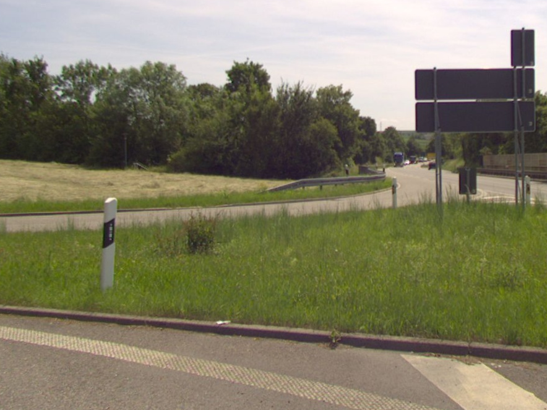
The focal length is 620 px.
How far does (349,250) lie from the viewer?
9.36 metres

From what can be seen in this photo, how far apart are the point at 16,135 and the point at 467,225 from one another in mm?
62291

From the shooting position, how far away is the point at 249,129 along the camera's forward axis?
1938 inches

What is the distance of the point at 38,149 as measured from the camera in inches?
2517

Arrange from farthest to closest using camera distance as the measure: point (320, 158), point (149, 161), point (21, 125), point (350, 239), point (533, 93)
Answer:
point (21, 125), point (149, 161), point (320, 158), point (533, 93), point (350, 239)

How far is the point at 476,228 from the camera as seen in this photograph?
35.5 ft

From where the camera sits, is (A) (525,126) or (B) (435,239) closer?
(B) (435,239)

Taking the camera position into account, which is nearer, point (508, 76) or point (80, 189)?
point (508, 76)

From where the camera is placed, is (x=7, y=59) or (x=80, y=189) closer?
(x=80, y=189)

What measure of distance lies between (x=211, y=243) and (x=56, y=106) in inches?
2413

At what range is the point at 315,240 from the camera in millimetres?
10691

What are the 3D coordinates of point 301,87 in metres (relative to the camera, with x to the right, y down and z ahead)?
(2.28, -9.18, 48.99)

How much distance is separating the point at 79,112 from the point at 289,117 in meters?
26.7

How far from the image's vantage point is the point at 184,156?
51.9m

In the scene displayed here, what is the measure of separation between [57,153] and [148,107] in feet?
39.5

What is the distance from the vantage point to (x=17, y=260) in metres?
9.21

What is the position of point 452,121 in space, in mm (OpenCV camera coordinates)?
(4432, -2006, 14865)

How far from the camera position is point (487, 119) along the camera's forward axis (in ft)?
48.5

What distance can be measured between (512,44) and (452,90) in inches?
73.9

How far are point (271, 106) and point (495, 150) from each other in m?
37.2

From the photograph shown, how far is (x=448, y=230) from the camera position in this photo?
1069 centimetres

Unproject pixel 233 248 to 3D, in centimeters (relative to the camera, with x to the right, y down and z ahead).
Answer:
(-57, 63, 939)

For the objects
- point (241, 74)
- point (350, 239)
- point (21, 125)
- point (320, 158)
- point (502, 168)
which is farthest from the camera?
point (241, 74)
